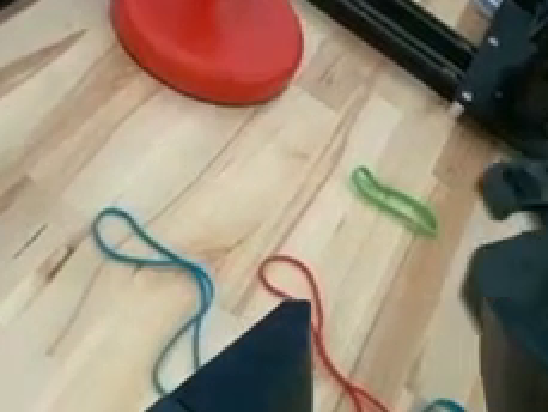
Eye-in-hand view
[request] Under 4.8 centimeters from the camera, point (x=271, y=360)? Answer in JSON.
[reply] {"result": false}
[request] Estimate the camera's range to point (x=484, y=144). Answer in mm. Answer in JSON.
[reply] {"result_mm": 678}
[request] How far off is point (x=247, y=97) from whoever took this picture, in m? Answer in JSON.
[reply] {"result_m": 0.573}
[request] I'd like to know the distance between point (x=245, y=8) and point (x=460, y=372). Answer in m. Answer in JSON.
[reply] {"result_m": 0.318}
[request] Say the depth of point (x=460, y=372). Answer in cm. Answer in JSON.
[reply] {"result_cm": 51.3}
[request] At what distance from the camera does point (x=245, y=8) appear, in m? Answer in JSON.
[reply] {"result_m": 0.606}
